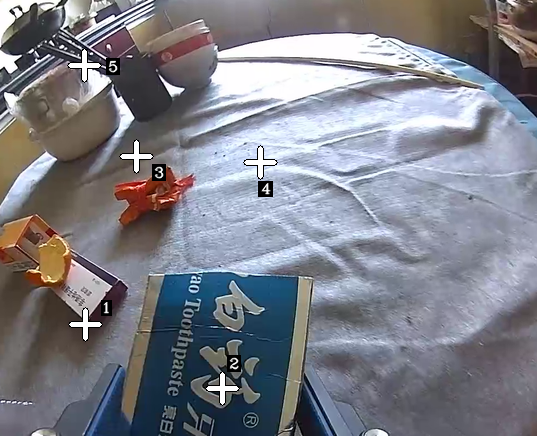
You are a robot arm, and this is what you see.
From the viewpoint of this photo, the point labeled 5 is 18 in away.
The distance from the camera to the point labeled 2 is 4 in.
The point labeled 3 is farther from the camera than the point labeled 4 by 4 in.
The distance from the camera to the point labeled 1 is 10 in.
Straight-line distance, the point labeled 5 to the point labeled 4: 14 in.
